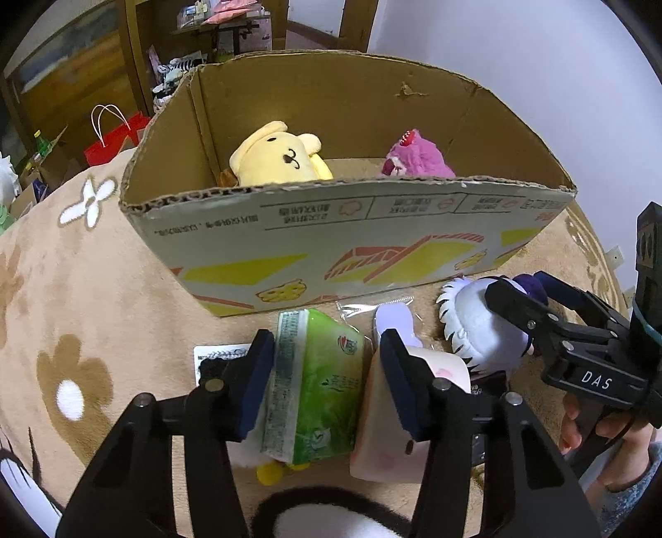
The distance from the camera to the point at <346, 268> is 12.5cm.
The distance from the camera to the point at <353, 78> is 15.4cm.
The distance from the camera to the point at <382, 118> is 19.3cm.
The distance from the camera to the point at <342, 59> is 13.9cm.
